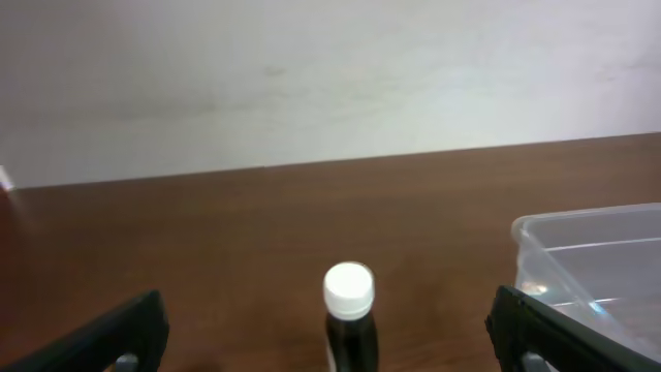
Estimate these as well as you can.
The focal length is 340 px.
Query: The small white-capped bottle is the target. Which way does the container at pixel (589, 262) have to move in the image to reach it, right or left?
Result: left
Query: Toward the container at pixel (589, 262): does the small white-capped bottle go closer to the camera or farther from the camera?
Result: farther
